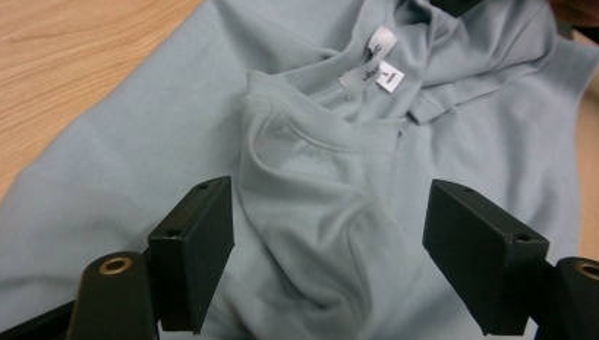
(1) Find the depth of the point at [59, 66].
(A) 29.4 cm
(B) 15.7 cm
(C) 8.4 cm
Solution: B
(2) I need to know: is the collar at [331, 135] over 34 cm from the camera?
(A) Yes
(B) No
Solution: B
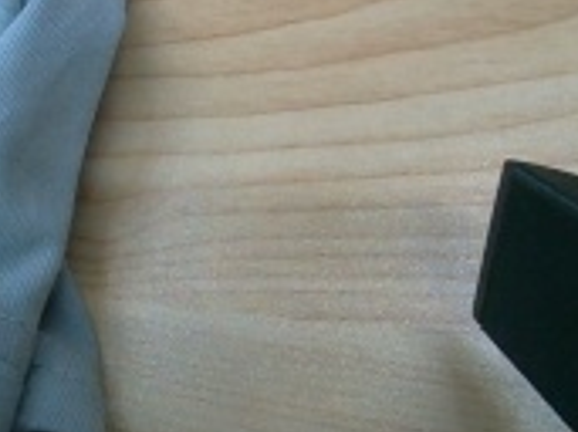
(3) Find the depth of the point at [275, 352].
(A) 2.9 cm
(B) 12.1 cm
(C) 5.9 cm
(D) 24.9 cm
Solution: B
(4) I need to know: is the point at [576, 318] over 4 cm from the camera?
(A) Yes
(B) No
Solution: A
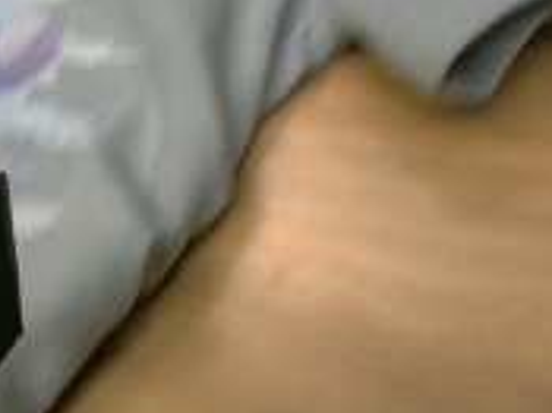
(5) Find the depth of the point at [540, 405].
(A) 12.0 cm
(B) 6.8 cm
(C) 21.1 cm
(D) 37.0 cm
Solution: A
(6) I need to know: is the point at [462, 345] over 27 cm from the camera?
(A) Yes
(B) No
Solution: B
